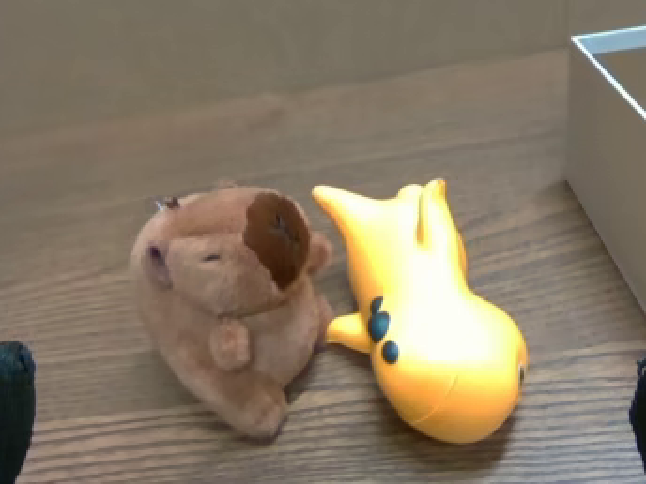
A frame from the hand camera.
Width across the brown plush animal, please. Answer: Roughly 9.9cm.
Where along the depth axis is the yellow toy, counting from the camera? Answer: Roughly 23.9cm.
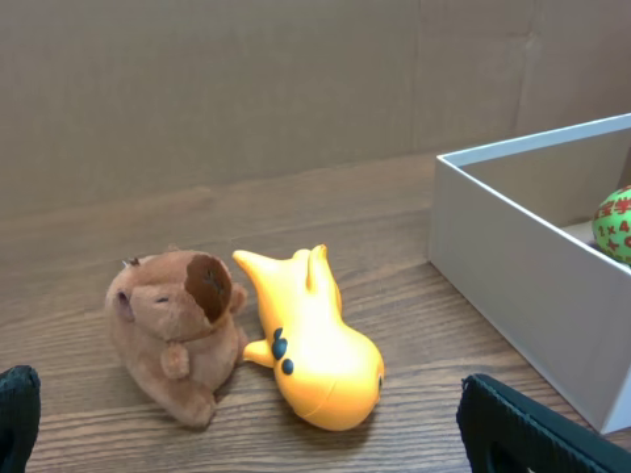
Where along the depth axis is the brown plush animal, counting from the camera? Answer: Roughly 24.6cm.
